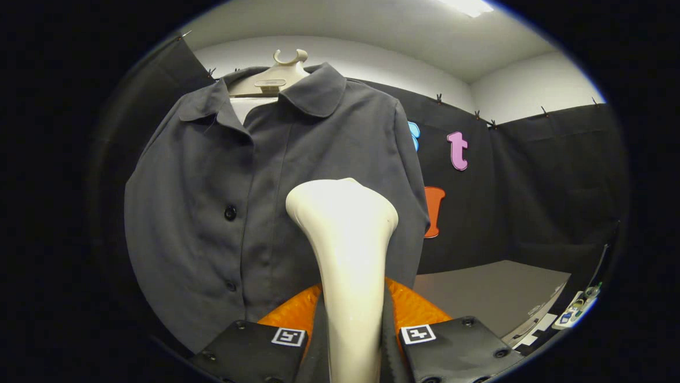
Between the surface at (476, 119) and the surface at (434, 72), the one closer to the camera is the surface at (476, 119).
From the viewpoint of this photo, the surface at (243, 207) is 180 mm away.
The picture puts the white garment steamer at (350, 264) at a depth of 110 mm.
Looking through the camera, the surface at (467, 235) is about 992 mm away.
